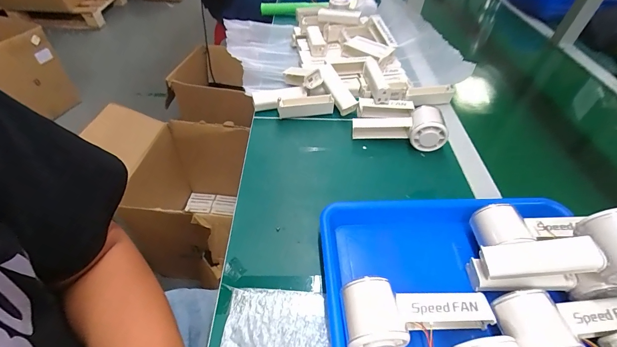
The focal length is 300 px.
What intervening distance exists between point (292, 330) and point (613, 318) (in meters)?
0.318

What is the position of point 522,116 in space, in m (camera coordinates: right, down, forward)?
(0.743, -0.198, 1.047)

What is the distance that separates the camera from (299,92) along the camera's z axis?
1.901ft

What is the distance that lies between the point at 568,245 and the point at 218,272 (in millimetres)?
737

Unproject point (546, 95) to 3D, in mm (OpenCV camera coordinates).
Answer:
(755, -246, 957)

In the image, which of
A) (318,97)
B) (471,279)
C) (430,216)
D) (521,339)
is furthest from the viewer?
(318,97)

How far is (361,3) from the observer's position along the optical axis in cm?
85.0

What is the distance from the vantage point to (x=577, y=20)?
2.532ft

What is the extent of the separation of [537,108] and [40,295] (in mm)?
1271

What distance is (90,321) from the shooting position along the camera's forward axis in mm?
271

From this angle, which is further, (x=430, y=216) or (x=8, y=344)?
(x=430, y=216)

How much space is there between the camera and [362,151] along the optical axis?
0.513 metres

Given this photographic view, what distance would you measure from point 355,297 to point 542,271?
0.188 metres

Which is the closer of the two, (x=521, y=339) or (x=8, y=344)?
(x=8, y=344)

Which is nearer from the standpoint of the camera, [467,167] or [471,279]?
[471,279]

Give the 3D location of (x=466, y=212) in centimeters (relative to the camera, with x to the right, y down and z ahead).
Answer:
(21.4, 5.2, 41.0)

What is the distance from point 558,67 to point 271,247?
3.207ft

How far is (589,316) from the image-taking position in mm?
296

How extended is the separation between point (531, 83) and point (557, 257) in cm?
90.4

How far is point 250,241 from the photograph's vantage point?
1.275 ft

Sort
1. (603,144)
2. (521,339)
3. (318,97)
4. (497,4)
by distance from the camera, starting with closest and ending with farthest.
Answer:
1. (521,339)
2. (318,97)
3. (603,144)
4. (497,4)

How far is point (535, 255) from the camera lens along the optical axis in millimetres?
305

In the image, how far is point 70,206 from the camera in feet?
0.868
